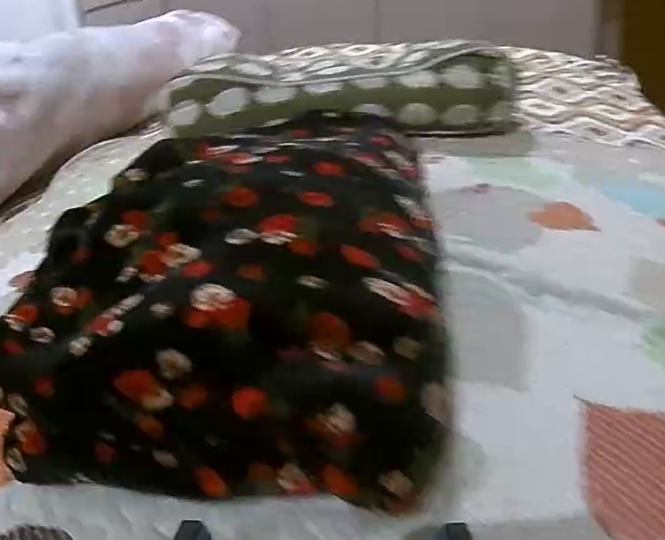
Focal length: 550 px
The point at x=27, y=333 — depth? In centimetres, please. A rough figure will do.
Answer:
About 23 centimetres from the camera.
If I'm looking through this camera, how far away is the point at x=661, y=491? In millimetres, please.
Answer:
It's roughly 204 millimetres from the lens.
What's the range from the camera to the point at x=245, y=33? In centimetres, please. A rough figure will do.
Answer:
208 centimetres.
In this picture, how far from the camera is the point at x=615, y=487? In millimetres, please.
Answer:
I'd say 210 millimetres.
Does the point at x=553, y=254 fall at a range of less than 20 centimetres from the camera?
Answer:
No.
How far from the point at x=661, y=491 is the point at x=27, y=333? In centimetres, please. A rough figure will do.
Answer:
Around 31 centimetres, point to point.
